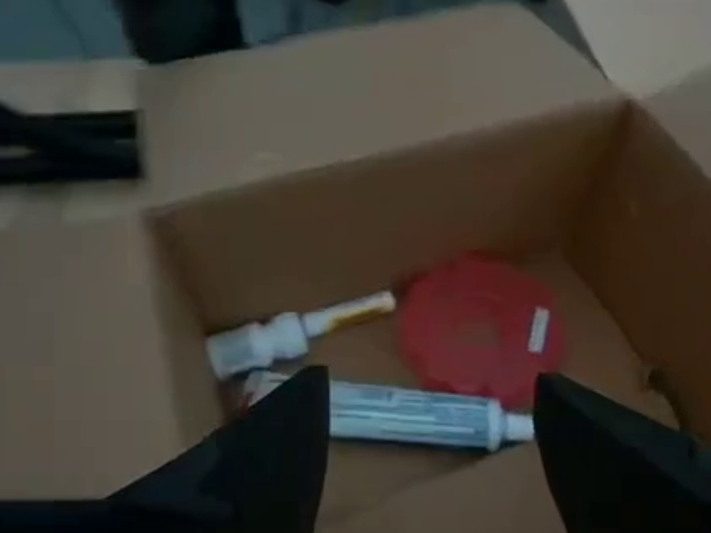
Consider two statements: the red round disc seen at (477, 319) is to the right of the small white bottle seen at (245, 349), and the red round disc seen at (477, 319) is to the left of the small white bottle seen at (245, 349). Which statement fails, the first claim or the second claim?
the second claim
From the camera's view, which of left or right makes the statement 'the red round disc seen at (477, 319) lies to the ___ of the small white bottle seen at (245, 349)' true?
right
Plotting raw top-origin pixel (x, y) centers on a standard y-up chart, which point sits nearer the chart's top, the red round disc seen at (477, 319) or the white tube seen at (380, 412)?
the white tube
